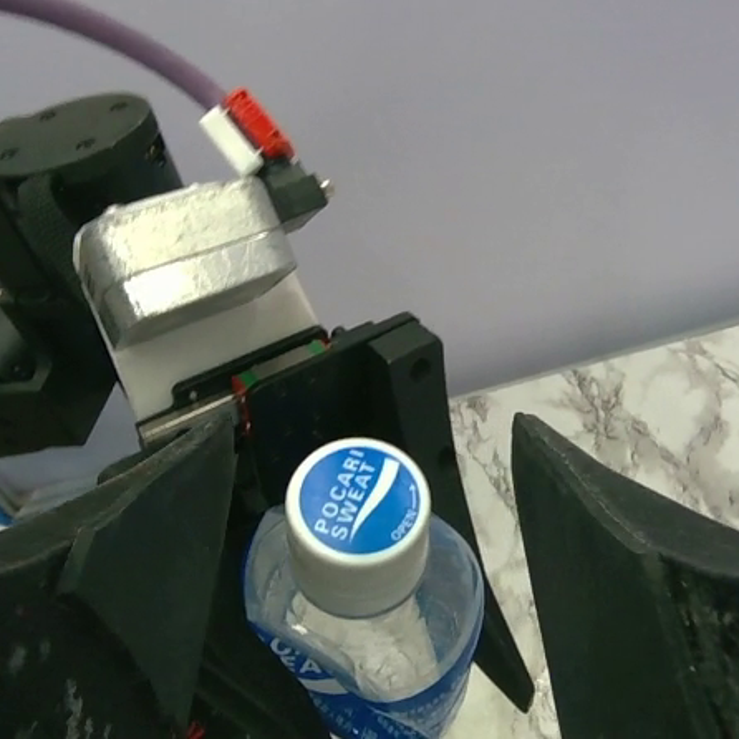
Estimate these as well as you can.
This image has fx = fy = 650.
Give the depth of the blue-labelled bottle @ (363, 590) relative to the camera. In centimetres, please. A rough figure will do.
13 centimetres
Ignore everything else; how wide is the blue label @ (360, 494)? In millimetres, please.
24 millimetres
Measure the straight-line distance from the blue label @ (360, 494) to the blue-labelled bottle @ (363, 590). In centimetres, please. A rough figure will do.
2 centimetres
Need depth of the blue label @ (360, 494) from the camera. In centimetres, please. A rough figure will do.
13 centimetres
